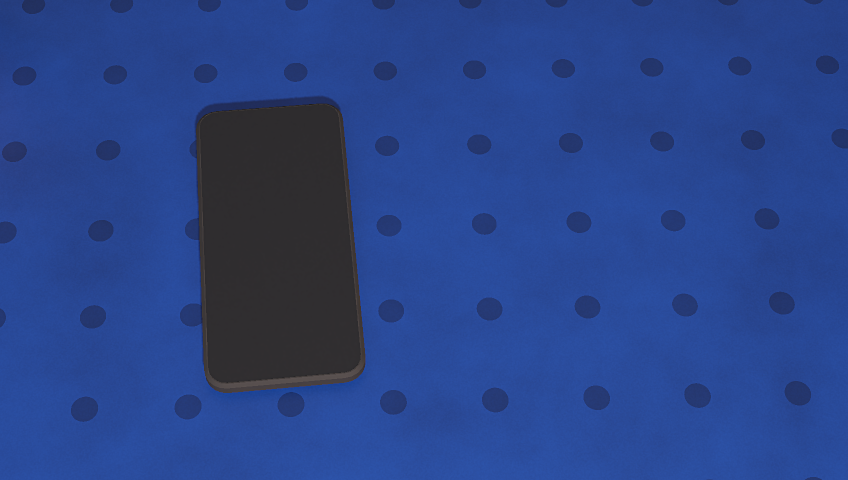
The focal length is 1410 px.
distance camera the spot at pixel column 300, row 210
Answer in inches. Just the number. 25.8
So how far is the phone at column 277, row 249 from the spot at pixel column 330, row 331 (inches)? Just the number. 1.9
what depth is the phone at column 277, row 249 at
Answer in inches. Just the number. 25.4
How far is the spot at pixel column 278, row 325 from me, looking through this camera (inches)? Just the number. 24.6
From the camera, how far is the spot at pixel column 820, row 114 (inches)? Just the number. 27.5
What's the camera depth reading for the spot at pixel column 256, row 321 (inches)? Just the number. 24.6
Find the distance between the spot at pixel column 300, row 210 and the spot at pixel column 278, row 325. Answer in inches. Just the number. 2.4
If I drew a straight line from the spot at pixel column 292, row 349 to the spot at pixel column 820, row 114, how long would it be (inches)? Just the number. 11.3
